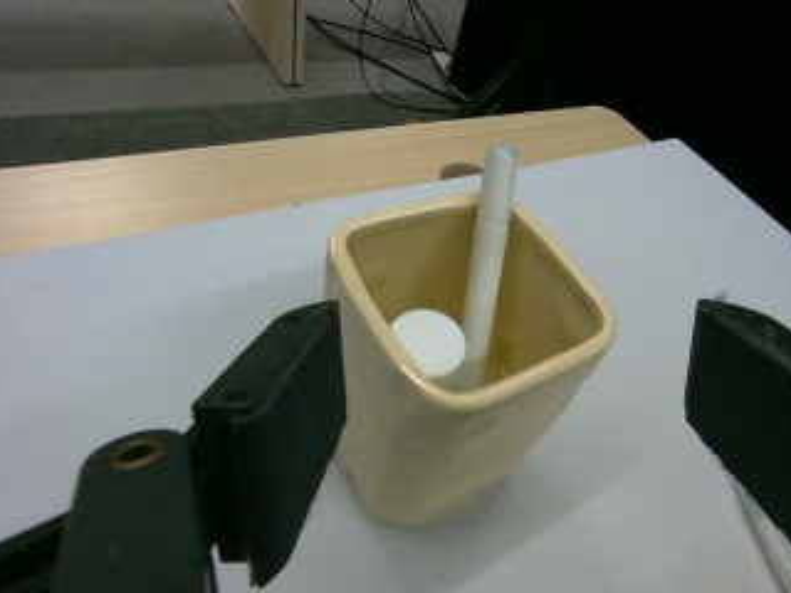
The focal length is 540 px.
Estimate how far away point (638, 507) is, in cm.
26.9
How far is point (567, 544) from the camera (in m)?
0.247
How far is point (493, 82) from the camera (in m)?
1.432
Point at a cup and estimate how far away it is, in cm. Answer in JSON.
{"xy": [436, 441], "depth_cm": 16.0}
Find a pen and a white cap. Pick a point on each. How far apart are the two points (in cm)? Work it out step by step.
Pen: at (784, 562), depth: about 26.3 cm
White cap: at (428, 334), depth: about 17.2 cm
Offset across the image: about 20.6 cm
Depth offset = 26.3 - 17.2 = 9.1 cm
Straight-line distance = sqrt(offset across the image^2 + depth offset^2) = sqrt(20.6^2 + 9.1^2) = 22.5 cm
